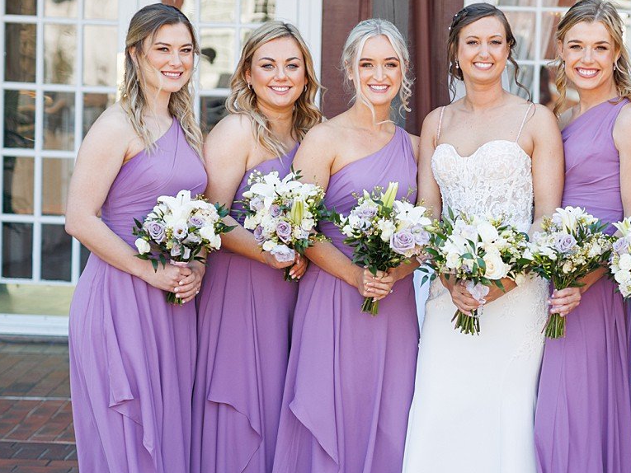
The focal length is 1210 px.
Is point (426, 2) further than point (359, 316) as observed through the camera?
Yes

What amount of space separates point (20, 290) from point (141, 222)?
15.3 feet

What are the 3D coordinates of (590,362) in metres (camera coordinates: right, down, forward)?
(0.90, 0.42, 3.90)

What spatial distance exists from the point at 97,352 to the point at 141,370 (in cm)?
15

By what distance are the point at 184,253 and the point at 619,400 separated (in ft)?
4.93

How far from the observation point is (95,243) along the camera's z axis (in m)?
3.93

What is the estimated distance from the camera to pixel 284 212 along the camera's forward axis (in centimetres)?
377

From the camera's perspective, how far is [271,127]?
4157 mm

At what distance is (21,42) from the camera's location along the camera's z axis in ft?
26.8

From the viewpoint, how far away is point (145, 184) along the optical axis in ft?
13.1

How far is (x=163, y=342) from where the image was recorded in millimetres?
3985

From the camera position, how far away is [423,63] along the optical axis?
7.35 m

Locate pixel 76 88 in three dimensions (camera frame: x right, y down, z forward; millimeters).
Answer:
(-1570, -975, 8169)

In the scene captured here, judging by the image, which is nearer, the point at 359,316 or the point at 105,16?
the point at 359,316

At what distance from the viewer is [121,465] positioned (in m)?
3.89

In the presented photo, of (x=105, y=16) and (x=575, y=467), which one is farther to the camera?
(x=105, y=16)

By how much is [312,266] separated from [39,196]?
4.57 m

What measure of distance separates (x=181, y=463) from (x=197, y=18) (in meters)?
4.61

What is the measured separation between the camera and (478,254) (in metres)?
3.59

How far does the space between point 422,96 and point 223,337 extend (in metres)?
3.70

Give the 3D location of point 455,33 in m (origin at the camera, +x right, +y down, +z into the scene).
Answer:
(0.46, -0.67, 3.99)
